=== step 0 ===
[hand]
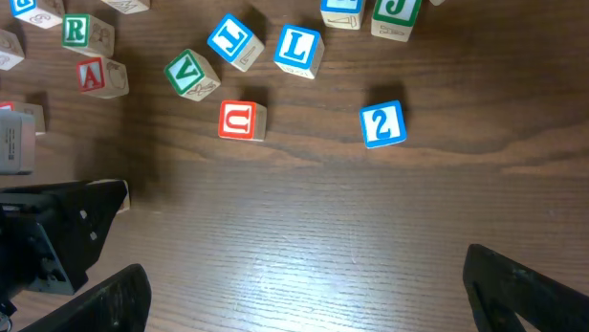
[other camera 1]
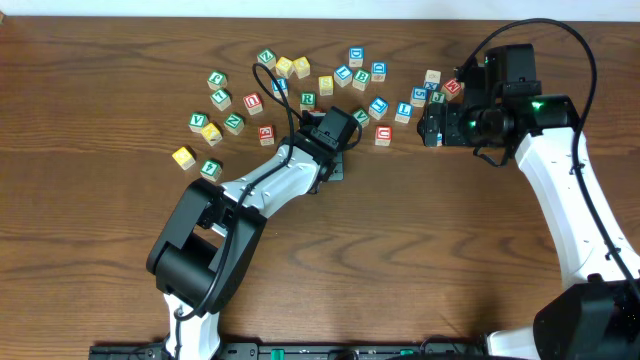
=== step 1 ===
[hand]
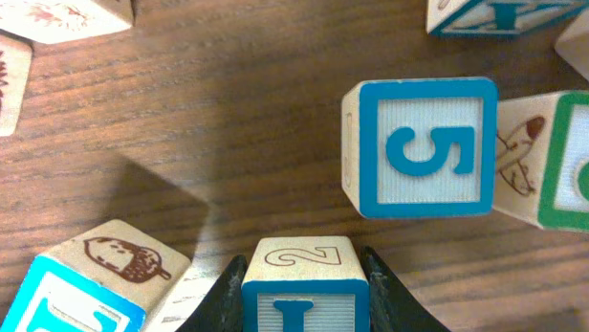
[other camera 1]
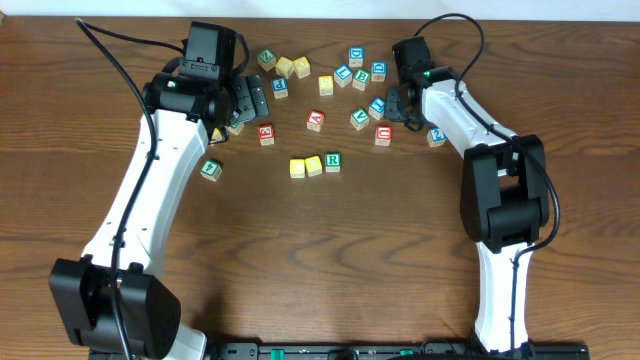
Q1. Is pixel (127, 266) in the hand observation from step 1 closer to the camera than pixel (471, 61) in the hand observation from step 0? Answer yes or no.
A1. Yes.

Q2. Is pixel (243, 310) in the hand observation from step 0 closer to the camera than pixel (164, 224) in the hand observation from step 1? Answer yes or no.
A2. No.

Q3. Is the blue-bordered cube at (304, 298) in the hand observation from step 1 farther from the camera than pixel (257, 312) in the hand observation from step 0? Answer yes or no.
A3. No.

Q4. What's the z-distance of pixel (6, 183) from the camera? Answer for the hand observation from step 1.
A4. 10.2 centimetres.

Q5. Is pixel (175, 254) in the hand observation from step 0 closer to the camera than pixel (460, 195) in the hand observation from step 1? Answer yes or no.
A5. No.

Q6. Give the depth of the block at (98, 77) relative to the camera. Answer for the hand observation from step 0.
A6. 27.8 centimetres.

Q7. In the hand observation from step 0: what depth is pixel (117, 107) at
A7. 31.0 centimetres.

